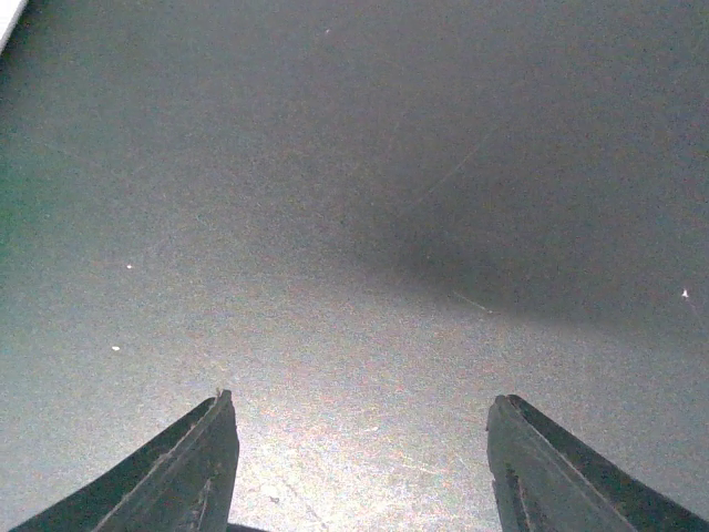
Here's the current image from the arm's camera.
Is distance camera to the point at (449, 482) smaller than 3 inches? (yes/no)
No
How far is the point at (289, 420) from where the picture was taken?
15.6 centimeters
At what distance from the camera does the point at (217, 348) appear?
16.0 centimeters
